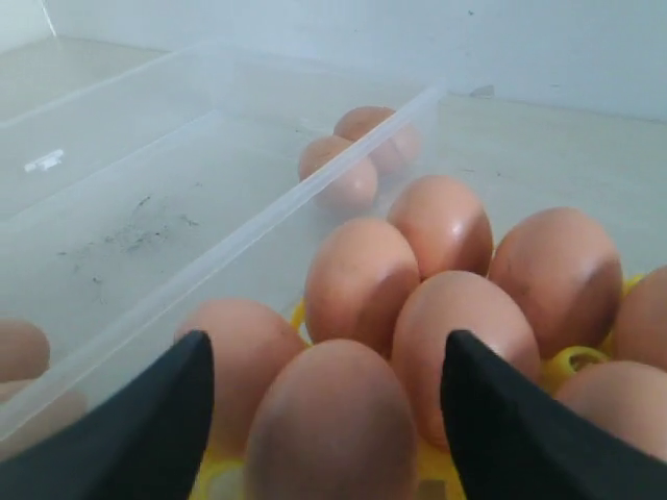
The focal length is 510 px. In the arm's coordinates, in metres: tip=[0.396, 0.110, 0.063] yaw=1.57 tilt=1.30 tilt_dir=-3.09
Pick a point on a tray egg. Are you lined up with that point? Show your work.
Tray egg: at (330, 418)
Spot straight below the gripper: (329, 365)
Error right in the picture ≈ 0.000 m
Error up in the picture ≈ -0.013 m
Picture right, in the arm's axes = (cos(yaw), sin(yaw)) = (cos(1.57), sin(1.57)) = (0.001, 1.000)
Picture up, in the arm's axes = (-sin(yaw), cos(yaw)) = (-1.000, 0.001)
Move = error right × picture right + error up × picture up = 0.000 × (0.001, 1.000) + (-0.013) × (-1.000, 0.001) = (0.013, 0.000) m
Target = tip + move = (0.396, 0.110) + (0.013, 0.000) = (0.409, 0.110) m
Distance to move = √(0.013² + 0.000²) = 0.013 m
Lined up (within 0.02 m)? 0.013 < 0.02, so yes
